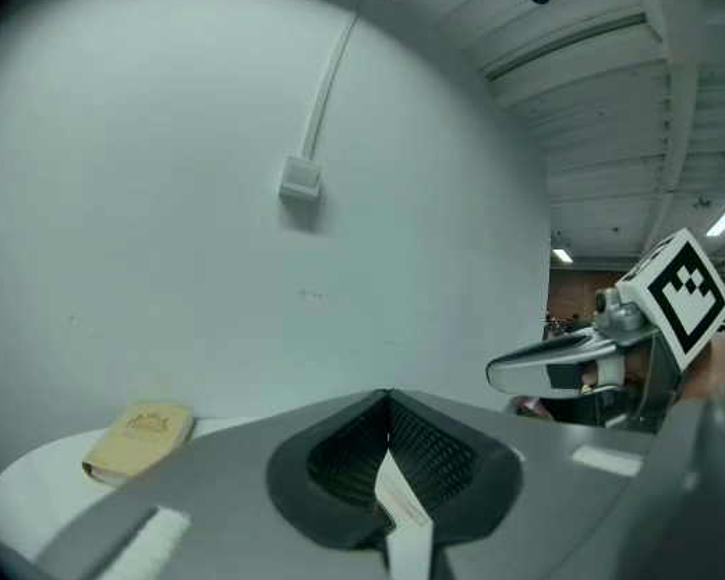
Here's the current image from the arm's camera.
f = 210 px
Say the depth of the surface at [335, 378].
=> 554 millimetres
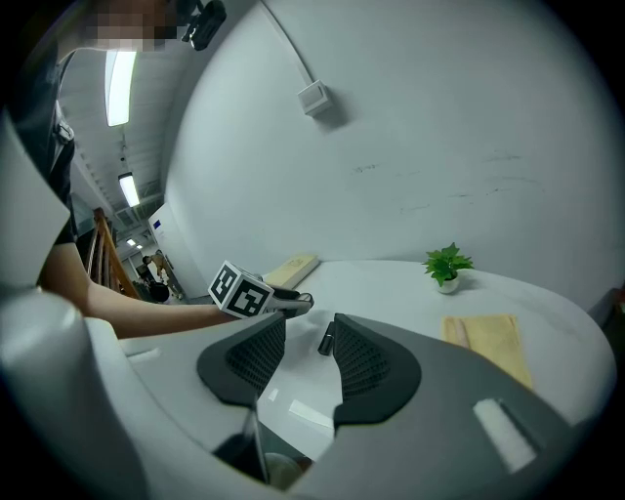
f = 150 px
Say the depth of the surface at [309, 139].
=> 445 millimetres
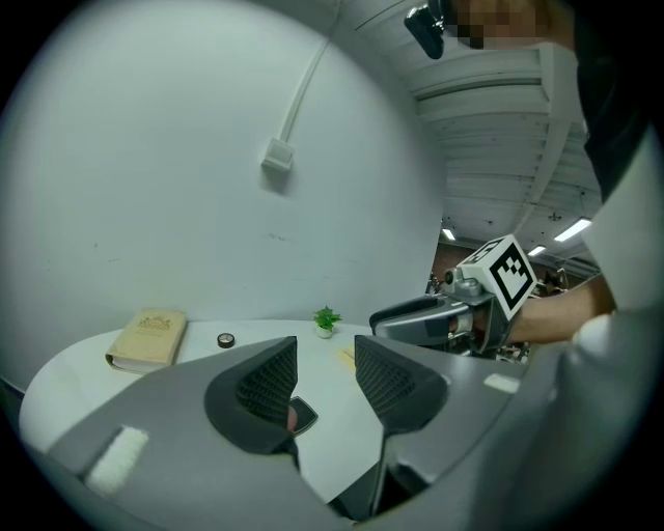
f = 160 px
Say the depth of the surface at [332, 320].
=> 528 millimetres
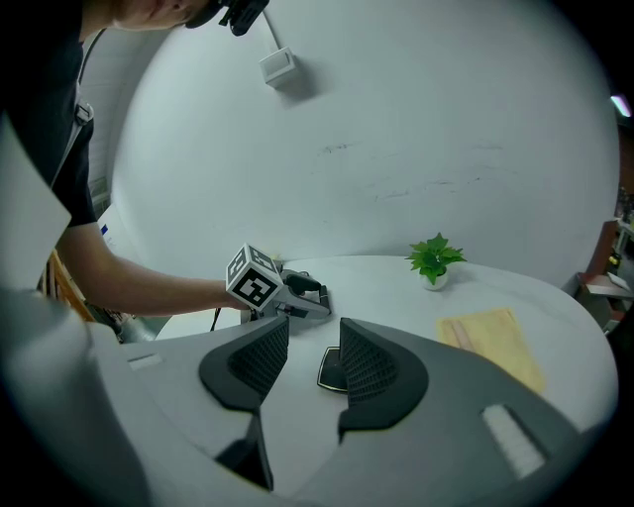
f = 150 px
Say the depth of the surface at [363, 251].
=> 459 millimetres
